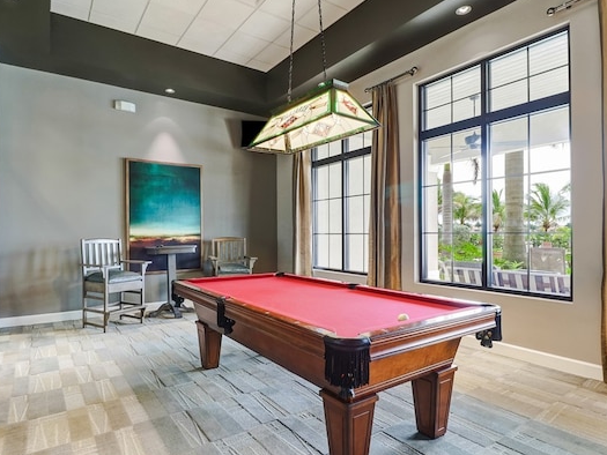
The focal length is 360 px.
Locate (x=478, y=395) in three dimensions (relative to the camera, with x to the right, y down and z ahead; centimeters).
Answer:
(125, 121, 269)

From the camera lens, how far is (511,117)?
365cm

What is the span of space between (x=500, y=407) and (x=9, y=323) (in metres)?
5.25

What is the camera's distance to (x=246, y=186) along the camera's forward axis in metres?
6.31

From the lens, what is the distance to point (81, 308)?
4.70 m

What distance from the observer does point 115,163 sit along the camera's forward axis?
16.5ft

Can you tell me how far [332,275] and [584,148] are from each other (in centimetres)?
343

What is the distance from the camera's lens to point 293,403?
8.12 feet

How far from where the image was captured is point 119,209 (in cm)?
503

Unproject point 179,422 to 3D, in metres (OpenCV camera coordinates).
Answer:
(-0.76, 1.20, 2.17)

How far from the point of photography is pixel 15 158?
4337 millimetres

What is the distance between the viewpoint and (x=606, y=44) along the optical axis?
295 cm

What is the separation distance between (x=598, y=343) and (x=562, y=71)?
2333 mm

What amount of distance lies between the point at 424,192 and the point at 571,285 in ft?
5.66

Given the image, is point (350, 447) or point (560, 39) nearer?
point (350, 447)

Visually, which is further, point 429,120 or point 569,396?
point 429,120

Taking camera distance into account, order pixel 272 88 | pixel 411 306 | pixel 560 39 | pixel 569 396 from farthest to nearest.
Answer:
pixel 272 88
pixel 560 39
pixel 569 396
pixel 411 306

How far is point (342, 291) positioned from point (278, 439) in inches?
43.5

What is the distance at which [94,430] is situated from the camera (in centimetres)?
205

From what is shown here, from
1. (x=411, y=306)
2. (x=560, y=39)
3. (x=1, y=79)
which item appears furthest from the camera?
(x=1, y=79)

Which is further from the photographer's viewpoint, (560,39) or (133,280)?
(133,280)

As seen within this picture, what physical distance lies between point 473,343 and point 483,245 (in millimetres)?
1025

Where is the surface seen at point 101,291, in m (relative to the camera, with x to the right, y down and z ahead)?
(-2.38, 0.75, 4.11)
